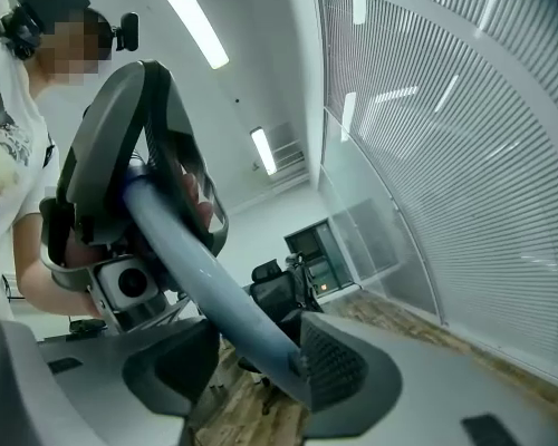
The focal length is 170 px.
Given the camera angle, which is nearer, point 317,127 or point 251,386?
point 251,386

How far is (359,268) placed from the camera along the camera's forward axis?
3224mm

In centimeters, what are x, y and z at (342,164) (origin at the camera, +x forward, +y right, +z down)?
(212.6, 82.7, -76.2)

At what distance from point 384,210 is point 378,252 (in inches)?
29.74

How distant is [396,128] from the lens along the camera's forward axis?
0.973m

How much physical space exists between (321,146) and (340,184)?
0.627 m

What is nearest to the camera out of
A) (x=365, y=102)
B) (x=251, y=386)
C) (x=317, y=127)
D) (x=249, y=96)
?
(x=365, y=102)

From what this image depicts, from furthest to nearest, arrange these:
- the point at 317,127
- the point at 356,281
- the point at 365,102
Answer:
the point at 356,281, the point at 317,127, the point at 365,102

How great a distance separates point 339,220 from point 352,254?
795 mm

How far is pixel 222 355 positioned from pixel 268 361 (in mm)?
3355

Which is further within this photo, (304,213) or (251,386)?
(304,213)

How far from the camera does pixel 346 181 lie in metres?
2.226

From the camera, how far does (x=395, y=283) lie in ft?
6.153

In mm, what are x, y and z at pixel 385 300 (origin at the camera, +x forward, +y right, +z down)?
(2336, 1718, 1188)

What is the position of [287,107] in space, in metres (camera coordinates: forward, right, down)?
(2.852, 0.200, -2.148)

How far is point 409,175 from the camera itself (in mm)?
1081

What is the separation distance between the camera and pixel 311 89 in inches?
67.09

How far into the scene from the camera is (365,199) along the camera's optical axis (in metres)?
1.925

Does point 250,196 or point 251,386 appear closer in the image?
point 251,386

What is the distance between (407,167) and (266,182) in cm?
369.0

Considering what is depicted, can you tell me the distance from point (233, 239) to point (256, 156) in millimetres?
2164

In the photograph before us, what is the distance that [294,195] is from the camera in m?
4.356

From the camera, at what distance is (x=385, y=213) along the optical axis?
63.60 inches
